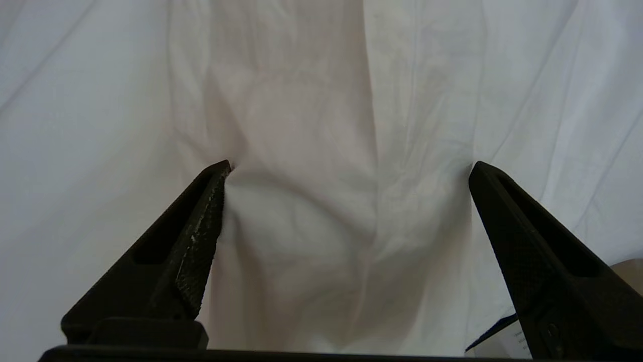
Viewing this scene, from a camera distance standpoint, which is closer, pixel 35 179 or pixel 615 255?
pixel 35 179

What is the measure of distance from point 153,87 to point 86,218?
8.1 cm

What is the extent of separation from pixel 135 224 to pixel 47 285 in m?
0.051

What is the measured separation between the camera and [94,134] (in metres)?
0.185

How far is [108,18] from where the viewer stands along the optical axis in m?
0.194

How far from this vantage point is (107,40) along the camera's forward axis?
193 millimetres

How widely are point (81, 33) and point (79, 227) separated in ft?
0.379

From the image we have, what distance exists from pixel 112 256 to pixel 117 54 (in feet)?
0.384

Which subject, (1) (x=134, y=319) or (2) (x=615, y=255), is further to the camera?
(2) (x=615, y=255)

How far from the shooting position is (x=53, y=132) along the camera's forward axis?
184 mm

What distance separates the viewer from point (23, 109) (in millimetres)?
186

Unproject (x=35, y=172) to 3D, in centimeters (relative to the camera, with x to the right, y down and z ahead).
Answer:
(-15.8, -0.8, 18.0)

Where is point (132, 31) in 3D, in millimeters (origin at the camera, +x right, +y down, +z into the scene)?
(-113, -92, 194)

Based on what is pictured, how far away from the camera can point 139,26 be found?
194mm

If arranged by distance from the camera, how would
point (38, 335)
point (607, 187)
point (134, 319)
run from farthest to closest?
point (607, 187), point (38, 335), point (134, 319)

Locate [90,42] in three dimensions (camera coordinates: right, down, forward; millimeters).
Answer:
(-137, -85, 193)

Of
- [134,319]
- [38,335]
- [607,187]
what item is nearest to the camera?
[134,319]

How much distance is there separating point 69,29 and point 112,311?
0.209 meters

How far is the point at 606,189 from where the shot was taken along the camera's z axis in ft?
0.785

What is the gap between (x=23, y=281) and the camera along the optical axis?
0.167m

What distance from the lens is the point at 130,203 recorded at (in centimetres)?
17.7

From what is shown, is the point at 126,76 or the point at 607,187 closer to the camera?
the point at 126,76
